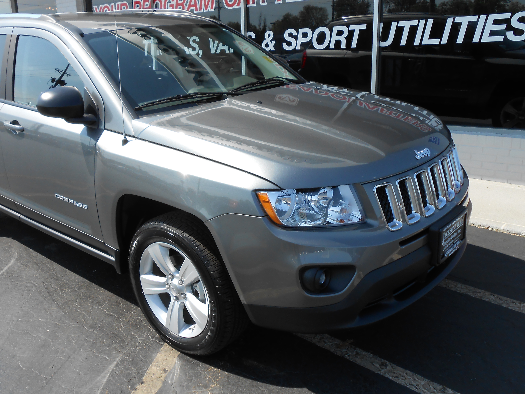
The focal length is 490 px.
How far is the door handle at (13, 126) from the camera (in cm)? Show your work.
Endpoints: (4, 120), (23, 131)
Real size: about 13.4 cm
Size in the image = sqrt((23 - 4)^2 + (131 - 120)^2) = 22 px
Distance = focal length * real size / size in the image = 490 * 13.4 / 22 = 298.5 cm
